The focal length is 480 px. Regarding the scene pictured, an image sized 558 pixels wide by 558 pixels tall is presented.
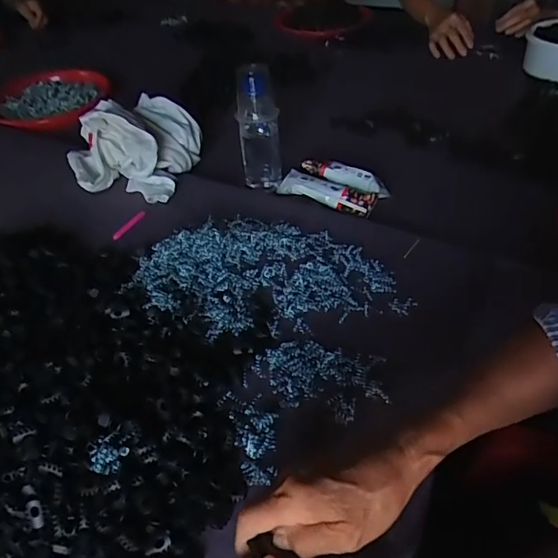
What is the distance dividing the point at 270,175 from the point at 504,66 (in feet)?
2.133

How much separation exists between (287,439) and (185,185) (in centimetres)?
45.5

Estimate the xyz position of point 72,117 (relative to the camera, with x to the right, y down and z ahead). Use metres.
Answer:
(-0.415, -0.324, 0.966)

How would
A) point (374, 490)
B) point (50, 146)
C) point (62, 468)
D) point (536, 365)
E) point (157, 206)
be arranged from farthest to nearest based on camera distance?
point (50, 146) > point (157, 206) > point (62, 468) > point (536, 365) > point (374, 490)

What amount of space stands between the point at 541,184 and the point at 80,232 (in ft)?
2.327

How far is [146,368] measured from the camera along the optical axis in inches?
18.66

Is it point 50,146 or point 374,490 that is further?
point 50,146

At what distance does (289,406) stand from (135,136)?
1.566 ft

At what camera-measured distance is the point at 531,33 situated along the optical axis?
0.968m

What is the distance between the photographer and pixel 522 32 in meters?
1.043

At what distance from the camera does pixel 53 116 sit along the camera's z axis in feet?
3.192

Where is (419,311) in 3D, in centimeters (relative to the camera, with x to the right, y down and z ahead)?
(16.1, 3.7, 55.3)

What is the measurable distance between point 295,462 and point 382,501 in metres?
0.147

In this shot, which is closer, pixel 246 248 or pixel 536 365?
pixel 536 365

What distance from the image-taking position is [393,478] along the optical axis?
305mm

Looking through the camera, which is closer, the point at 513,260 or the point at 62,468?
the point at 62,468

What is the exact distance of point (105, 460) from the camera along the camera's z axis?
39.7 cm

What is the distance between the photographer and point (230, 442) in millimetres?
441

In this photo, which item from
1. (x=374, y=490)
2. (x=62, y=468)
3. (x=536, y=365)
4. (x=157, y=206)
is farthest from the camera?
(x=157, y=206)

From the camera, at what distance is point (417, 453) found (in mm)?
315

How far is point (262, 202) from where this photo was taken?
747mm

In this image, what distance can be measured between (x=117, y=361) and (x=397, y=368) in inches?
11.20

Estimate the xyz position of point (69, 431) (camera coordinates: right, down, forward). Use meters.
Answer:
(-0.176, 0.128, 0.406)
